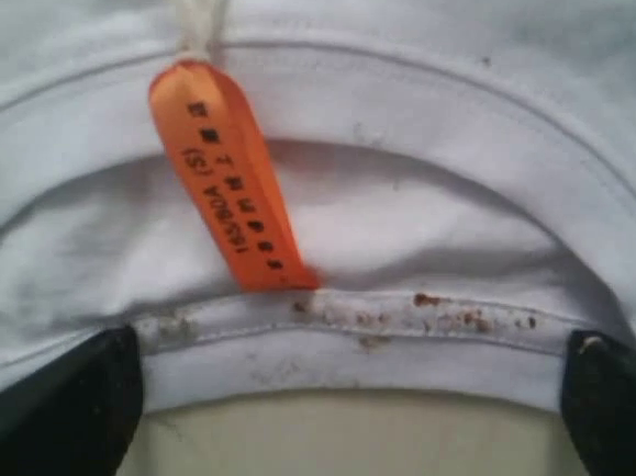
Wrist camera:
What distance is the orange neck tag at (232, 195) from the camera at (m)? Looks like 0.093 m.
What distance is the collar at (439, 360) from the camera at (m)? Looks like 0.120 m.
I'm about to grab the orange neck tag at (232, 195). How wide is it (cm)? My estimate is 1.4 cm.
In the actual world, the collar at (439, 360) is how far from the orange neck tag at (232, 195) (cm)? Around 6.0 cm.
